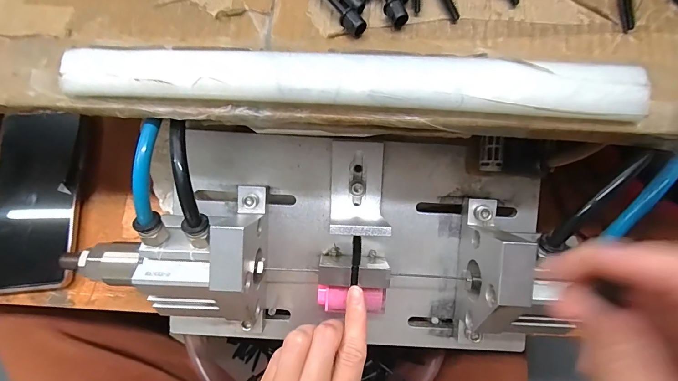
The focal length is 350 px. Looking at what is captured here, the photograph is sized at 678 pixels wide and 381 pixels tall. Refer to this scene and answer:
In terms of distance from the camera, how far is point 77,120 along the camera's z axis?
0.333 m

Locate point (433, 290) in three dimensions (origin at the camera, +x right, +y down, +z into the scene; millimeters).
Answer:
(73, 78, 268)

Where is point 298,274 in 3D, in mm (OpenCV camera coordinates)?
(-31, 64, 264)

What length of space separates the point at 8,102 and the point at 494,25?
0.889 ft

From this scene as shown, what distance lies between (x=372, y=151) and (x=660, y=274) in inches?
6.96

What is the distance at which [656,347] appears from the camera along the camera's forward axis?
0.108m

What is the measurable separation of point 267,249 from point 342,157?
3.56 inches

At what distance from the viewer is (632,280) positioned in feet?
0.336

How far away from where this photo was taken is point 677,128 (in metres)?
0.171

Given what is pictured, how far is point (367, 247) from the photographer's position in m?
0.265

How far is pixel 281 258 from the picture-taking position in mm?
265

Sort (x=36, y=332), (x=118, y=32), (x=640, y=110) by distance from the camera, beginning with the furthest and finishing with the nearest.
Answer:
(x=36, y=332) → (x=118, y=32) → (x=640, y=110)

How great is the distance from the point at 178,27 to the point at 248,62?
5.8cm

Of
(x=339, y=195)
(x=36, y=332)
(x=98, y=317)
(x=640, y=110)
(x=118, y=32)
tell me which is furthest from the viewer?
(x=98, y=317)

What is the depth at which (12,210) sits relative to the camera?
30.5 cm

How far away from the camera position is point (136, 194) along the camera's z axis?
7.40 inches

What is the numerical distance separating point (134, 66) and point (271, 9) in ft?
0.263

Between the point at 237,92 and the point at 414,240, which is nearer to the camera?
the point at 237,92

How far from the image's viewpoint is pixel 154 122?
0.629 feet

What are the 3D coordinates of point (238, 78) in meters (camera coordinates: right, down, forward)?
(-0.050, -0.056, 0.172)

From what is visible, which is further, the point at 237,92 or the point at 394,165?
the point at 394,165

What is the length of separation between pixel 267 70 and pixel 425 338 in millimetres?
225
